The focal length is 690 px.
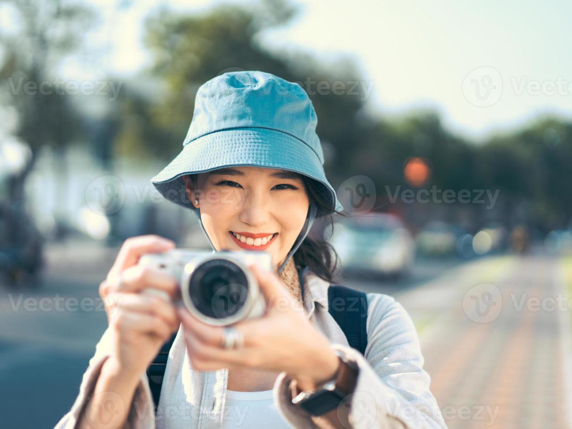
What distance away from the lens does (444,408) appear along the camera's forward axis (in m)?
6.00

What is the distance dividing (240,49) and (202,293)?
23.9 meters

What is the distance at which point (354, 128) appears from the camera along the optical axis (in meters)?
32.9

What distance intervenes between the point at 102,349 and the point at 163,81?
924 inches

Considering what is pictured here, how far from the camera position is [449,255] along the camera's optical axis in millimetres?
35525

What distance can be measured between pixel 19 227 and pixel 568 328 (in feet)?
38.5

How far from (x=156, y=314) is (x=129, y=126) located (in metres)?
25.6

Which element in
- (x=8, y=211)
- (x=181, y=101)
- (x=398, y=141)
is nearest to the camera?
(x=8, y=211)

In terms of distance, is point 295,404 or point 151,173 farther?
point 151,173

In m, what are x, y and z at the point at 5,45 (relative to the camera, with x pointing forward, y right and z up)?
(15.80, -6.51, 3.93)

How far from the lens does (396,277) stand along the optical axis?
61.5ft

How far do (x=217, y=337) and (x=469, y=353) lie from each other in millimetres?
8064

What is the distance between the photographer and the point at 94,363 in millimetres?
1599

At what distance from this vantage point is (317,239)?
242 cm

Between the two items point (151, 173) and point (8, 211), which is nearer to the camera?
point (8, 211)

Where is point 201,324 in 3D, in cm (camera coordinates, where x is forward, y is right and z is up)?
(139, -17, -22)

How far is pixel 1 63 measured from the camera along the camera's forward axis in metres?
16.0

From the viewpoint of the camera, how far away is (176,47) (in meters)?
24.0

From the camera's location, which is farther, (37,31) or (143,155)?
(143,155)

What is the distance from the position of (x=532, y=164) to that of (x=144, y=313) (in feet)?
212

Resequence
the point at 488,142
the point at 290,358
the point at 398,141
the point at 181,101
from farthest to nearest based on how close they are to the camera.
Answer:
1. the point at 488,142
2. the point at 398,141
3. the point at 181,101
4. the point at 290,358

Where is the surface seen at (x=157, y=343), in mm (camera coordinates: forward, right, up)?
(1480, -278, -278)

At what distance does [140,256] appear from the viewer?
1.60m
